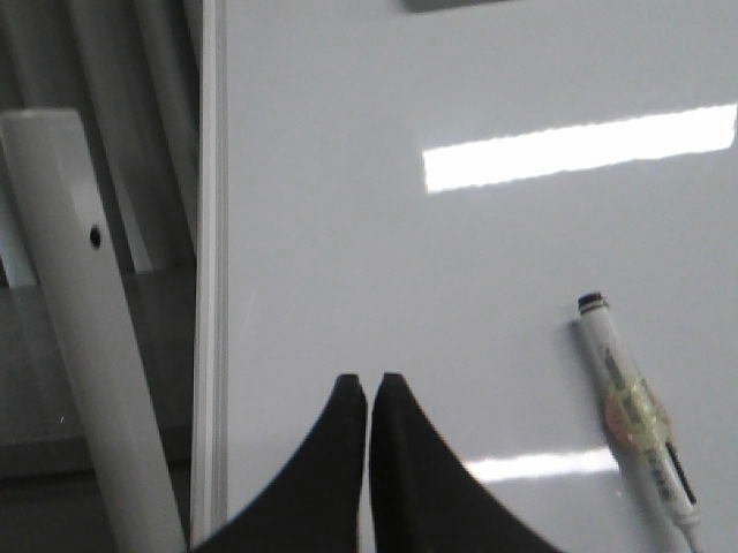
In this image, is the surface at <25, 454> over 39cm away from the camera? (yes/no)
Yes

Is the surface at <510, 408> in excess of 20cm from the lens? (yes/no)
Yes

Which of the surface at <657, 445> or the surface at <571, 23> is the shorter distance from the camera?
The surface at <657, 445>

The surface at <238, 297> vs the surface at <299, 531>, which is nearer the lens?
The surface at <299, 531>

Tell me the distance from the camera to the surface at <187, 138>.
About 90.7cm

